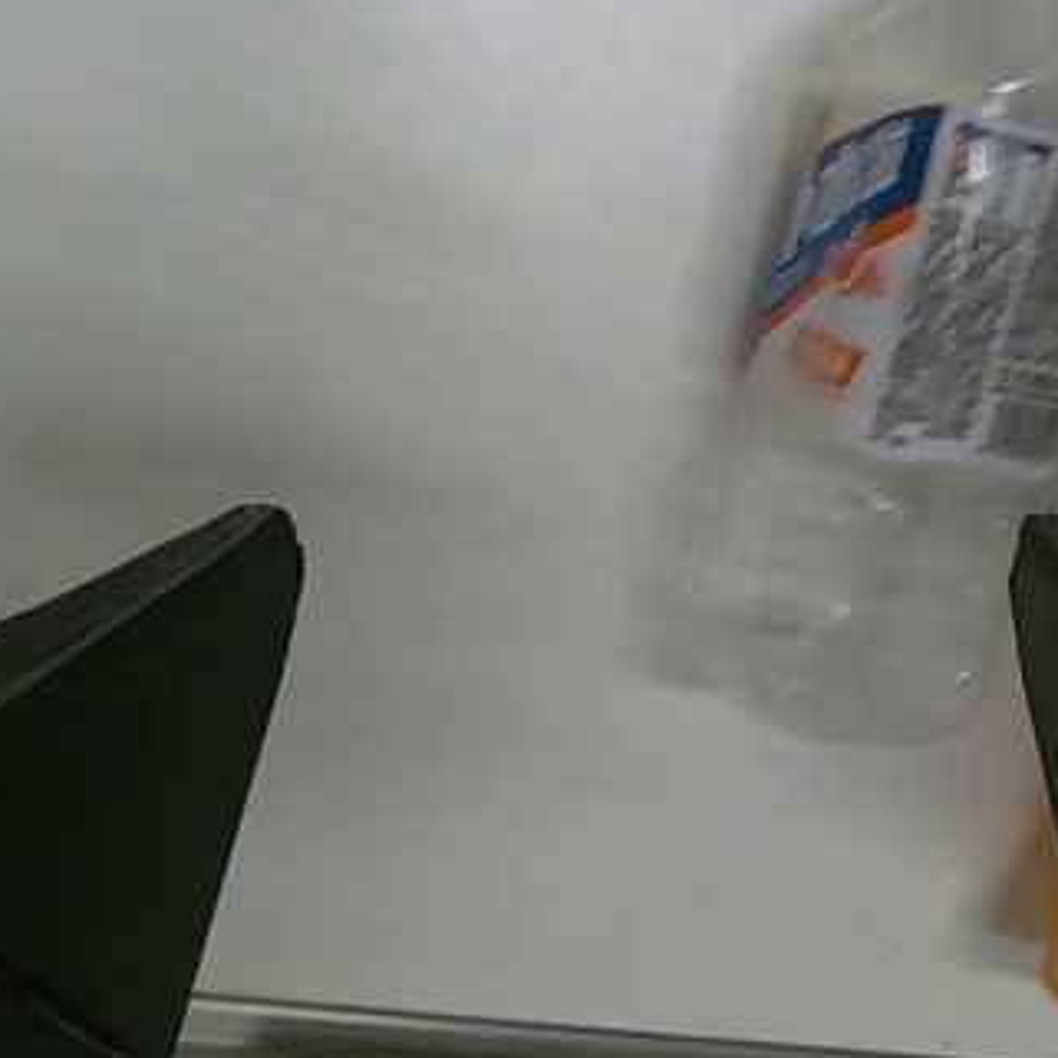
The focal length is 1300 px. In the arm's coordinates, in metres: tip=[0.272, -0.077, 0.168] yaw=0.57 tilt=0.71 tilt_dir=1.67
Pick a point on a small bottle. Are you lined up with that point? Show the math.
Small bottle: pixel (934, 301)
Going straight down, the gripper lands at: (426, 303)
Offset right in the picture: about 0.090 m
Offset up in the picture: about 0.007 m
Picture right, in the arm's axes = (cos(yaw), sin(yaw)) = (cos(0.57), sin(0.57)) = (0.842, 0.540)
Picture up, in the arm's axes = (-sin(yaw), cos(yaw)) = (-0.540, 0.842)
Move = offset right * picture right + offset up * picture up = 0.090 * (0.842, 0.540) + 0.007 * (-0.540, 0.842) = (0.072, 0.054) m
New position = tip + move = (0.272, -0.077) + (0.072, 0.054) = (0.344, -0.023) m
Length of the move = sqrt(0.072^2 + 0.054^2) = 0.090 m
Lined up (within 0.02 m)? 0.090 >= 0.02, so no
